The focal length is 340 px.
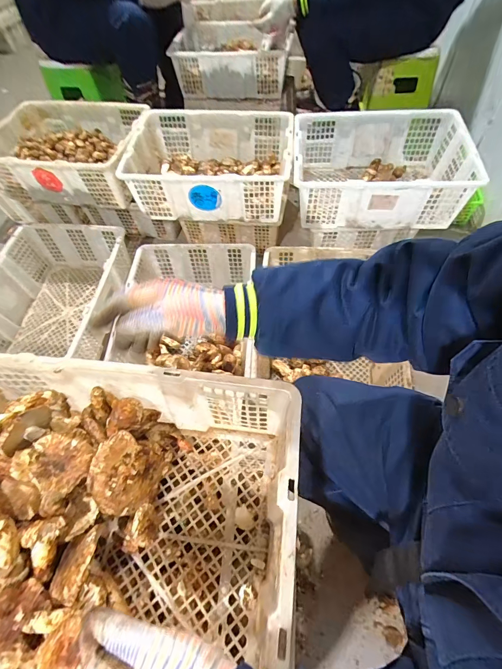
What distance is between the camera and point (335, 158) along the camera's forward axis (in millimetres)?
1086

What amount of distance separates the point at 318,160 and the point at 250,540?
1.082 metres

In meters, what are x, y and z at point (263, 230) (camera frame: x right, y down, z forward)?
(0.038, -0.325, 1.056)

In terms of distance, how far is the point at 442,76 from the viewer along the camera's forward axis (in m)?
1.283

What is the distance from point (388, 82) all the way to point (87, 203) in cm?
119.4

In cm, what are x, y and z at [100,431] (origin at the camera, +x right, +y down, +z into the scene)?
(-20.5, 13.2, 46.0)

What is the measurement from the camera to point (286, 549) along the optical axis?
1.055 feet

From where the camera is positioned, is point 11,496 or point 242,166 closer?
point 11,496

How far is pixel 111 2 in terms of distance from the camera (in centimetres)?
107.1

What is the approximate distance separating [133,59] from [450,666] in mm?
1686

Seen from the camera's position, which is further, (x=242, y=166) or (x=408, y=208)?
(x=242, y=166)

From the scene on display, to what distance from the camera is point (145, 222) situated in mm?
1158

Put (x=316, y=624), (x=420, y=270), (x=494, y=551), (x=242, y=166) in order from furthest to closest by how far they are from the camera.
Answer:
(x=242, y=166)
(x=316, y=624)
(x=420, y=270)
(x=494, y=551)

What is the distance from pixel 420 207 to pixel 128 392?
843mm

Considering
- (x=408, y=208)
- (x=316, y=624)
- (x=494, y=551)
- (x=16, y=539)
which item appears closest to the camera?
(x=494, y=551)

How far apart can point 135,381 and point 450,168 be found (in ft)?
3.379

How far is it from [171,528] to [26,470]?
0.201 m

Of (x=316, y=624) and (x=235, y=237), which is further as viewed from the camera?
(x=235, y=237)

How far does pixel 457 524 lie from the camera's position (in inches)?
8.95

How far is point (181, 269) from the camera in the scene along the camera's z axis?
105.0 cm

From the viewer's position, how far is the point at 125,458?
17.33 inches

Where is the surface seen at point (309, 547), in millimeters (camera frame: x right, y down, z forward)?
(124, 456, 721)

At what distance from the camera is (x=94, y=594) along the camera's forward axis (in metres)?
0.391
